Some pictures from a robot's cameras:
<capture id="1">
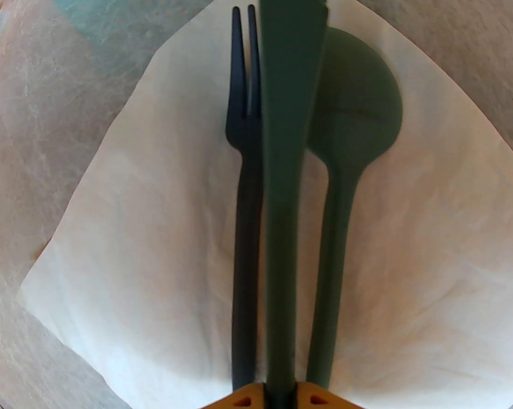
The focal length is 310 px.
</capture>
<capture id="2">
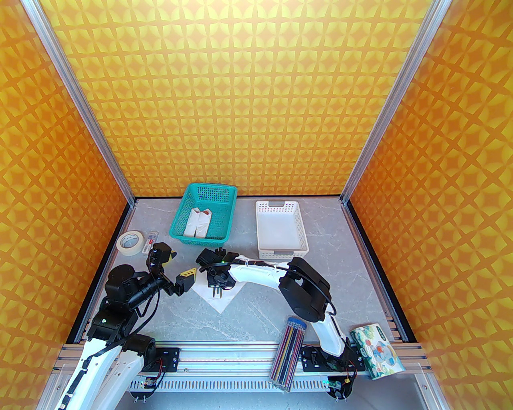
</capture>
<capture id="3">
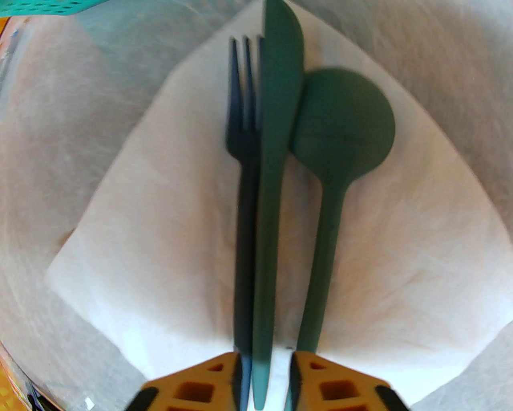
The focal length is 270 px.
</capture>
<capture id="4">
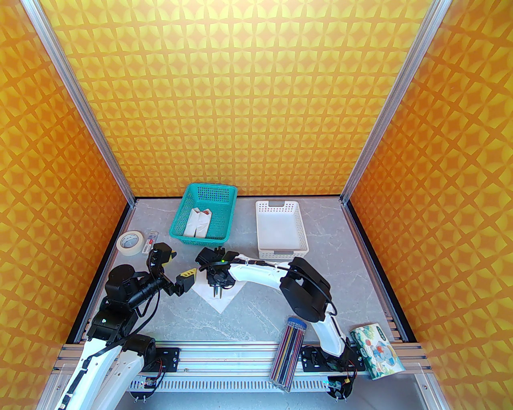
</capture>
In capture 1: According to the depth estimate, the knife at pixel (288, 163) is 0.064 meters from the camera.
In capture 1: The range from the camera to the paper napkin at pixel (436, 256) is 0.083 meters.
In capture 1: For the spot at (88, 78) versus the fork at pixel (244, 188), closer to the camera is the fork at pixel (244, 188).
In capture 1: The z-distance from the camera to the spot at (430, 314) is 0.084 meters.
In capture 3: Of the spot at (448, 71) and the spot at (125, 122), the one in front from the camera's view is the spot at (448, 71).
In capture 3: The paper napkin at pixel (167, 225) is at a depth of 0.111 meters.
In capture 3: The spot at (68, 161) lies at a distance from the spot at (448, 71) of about 0.202 meters.
